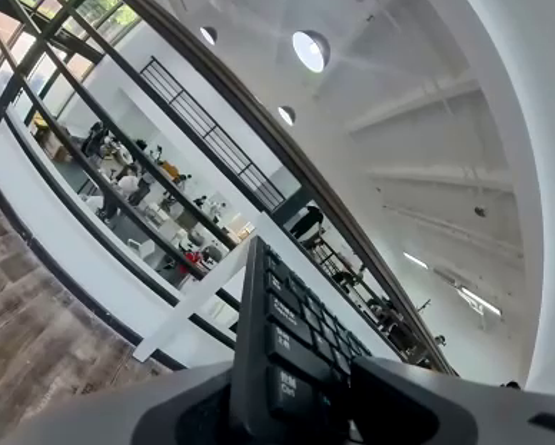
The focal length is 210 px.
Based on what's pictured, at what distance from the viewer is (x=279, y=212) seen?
0.773 metres

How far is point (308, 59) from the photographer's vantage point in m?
2.187

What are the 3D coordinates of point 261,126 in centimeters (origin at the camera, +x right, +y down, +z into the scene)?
(-5.7, -31.4, 69.7)

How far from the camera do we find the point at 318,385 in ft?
0.280

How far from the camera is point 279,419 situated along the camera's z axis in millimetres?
62

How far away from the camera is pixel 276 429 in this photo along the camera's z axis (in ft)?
0.190

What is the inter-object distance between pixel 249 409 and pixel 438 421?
0.214 ft

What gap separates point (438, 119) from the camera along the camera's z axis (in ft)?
8.869

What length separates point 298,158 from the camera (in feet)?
2.371

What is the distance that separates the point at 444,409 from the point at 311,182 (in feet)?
2.405

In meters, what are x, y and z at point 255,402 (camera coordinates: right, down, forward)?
(-0.010, 0.065, 0.063)

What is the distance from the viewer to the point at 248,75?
459.1 cm

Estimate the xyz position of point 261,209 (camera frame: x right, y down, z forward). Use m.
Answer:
(-0.059, -0.047, 0.781)

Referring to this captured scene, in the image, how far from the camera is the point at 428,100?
2.585 m
